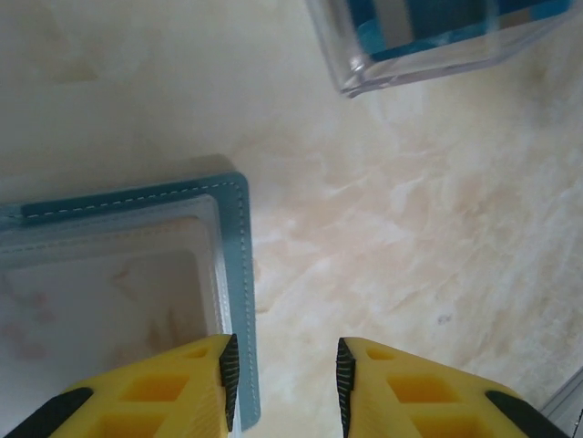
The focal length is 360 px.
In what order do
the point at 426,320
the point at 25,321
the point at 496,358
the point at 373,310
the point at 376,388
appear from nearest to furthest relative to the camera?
the point at 376,388
the point at 25,321
the point at 373,310
the point at 426,320
the point at 496,358

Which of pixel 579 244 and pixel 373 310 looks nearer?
pixel 373 310

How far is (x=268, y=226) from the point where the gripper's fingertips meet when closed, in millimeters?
47

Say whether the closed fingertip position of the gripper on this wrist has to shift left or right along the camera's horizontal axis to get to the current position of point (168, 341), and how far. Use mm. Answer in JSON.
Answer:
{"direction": "left", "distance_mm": 39}

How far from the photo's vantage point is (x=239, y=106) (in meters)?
0.11

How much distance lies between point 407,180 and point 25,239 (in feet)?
0.47

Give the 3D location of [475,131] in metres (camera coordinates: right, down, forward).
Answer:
(0.098, -0.046, 0.183)

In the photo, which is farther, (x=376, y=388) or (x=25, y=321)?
(x=25, y=321)

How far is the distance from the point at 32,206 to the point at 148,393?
0.05 m

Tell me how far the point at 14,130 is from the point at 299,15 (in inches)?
3.32

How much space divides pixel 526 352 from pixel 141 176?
38.5 cm

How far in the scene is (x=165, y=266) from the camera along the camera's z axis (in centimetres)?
10.9

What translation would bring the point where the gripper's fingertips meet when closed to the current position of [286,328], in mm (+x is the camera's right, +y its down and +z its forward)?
(0, 9, 53)

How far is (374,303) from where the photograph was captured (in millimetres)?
176

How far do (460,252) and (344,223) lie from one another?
101mm

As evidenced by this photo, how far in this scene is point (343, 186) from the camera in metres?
0.14

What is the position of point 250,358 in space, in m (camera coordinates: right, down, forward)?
(-0.013, 0.053, 0.139)

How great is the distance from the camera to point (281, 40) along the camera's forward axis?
4.32 inches

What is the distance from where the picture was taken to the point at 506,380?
0.33 m

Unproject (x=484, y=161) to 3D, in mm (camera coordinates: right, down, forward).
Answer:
(109, -33, 196)

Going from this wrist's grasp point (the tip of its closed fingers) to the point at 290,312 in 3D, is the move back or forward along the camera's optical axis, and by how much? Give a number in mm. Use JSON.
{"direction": "forward", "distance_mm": 51}

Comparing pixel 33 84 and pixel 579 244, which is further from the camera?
pixel 579 244

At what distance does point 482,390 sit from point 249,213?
0.08 m

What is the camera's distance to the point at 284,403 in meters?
0.16

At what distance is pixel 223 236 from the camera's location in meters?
0.12

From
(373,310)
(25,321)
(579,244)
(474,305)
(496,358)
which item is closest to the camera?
(25,321)

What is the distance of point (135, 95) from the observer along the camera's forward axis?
92 mm
